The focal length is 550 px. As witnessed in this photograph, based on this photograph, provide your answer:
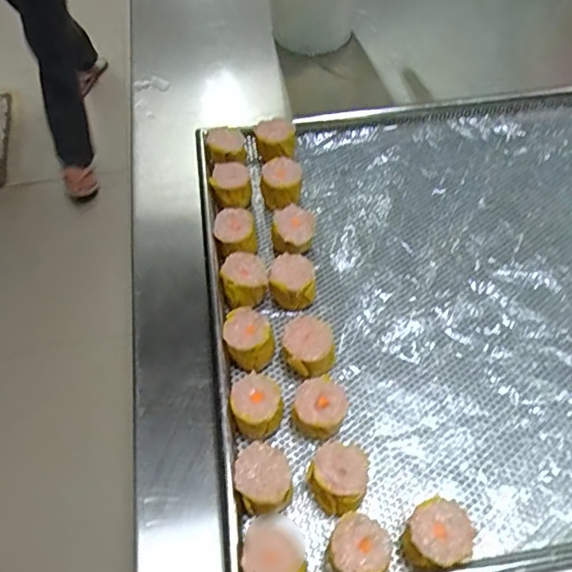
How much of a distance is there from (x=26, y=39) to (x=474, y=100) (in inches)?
61.71

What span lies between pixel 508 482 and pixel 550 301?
0.157 m

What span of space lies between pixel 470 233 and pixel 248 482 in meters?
0.287

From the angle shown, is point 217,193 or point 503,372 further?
point 217,193

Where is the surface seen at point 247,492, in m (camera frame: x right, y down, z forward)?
(-0.023, 0.124, 0.334)

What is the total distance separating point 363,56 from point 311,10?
0.082 metres

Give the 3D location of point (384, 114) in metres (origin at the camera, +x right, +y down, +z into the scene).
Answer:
(0.099, -0.174, 0.559)

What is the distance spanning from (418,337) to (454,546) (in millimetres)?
159

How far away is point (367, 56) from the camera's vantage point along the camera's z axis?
0.666m

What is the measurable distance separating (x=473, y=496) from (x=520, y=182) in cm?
29.7

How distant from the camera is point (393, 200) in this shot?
1.657 ft

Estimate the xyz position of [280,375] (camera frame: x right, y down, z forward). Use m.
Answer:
(-0.004, 0.067, 0.413)

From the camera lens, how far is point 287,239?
0.453m

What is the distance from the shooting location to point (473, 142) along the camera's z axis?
1.782 ft

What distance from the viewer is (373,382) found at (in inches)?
16.05

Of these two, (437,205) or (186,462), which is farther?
(437,205)

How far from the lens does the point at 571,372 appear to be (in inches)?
15.88

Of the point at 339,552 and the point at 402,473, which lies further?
the point at 402,473

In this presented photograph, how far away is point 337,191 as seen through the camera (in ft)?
1.698

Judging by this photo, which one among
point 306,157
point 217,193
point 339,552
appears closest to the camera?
point 339,552

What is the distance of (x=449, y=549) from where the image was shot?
0.307 metres

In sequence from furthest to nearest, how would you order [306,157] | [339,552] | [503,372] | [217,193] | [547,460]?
[306,157], [217,193], [503,372], [547,460], [339,552]

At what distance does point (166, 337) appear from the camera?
43.2 centimetres
